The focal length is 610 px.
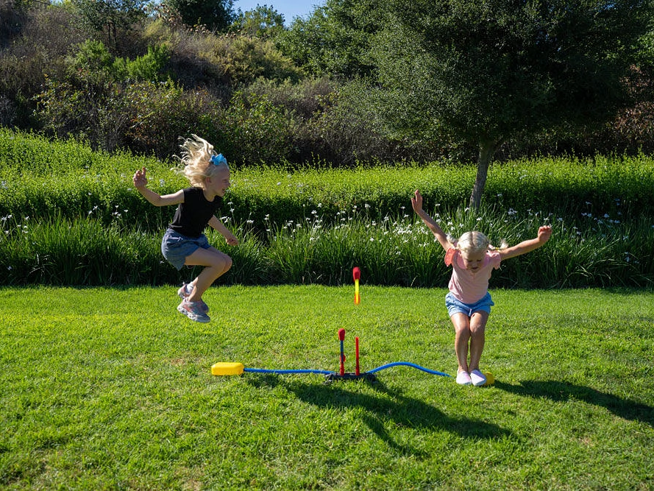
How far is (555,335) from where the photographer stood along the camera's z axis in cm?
629

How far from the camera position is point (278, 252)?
358 inches

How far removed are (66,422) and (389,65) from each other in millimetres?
8294

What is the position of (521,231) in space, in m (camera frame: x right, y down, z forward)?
(3.00, -0.22, 9.48)

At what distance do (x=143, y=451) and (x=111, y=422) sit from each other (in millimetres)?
497

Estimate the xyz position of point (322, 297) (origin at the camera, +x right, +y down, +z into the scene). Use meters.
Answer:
(-0.06, 0.68, 7.98)

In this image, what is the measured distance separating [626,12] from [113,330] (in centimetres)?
886

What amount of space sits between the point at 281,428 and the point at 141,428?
3.19ft

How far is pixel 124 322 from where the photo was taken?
650cm

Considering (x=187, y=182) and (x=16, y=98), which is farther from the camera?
(x=16, y=98)

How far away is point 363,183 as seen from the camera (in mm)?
11189

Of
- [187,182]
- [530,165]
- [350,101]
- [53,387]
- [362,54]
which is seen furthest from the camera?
[362,54]

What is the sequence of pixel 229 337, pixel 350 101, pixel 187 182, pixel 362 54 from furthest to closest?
pixel 362 54, pixel 350 101, pixel 187 182, pixel 229 337

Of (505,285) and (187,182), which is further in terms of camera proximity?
(187,182)

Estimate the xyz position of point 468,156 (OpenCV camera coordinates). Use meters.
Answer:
(3.73, -2.34, 16.10)

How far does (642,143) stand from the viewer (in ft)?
51.1

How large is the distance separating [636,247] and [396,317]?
4.62 m

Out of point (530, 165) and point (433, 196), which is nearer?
point (433, 196)

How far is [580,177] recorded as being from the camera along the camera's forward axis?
11.6 meters

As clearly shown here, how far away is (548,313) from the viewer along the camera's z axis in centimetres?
707

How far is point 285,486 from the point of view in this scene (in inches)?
144

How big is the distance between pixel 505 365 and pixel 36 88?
15.7 m

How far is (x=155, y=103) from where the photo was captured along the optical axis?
14.7 meters
